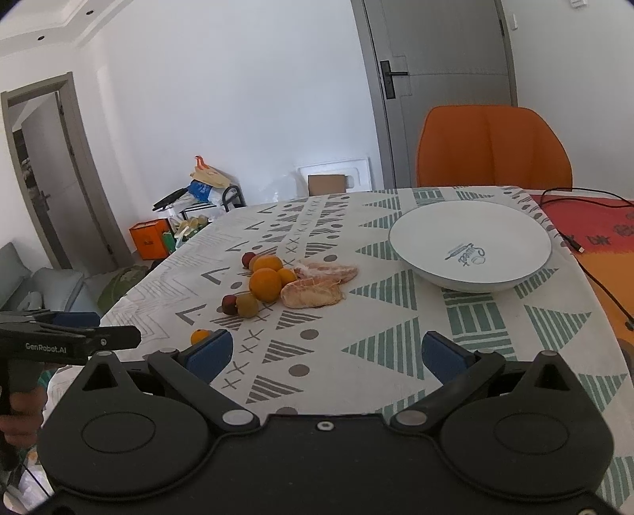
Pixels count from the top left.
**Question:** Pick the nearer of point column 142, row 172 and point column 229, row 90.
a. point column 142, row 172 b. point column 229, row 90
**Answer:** b

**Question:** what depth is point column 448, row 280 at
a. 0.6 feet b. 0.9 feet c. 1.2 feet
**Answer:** b

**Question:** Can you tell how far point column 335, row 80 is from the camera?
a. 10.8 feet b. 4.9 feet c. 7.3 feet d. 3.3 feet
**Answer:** b

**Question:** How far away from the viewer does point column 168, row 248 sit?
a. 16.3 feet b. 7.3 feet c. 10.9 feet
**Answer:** b

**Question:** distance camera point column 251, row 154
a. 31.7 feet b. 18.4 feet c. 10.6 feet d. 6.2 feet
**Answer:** d

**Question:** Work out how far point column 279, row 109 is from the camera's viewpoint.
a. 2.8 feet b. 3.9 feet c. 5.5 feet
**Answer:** c

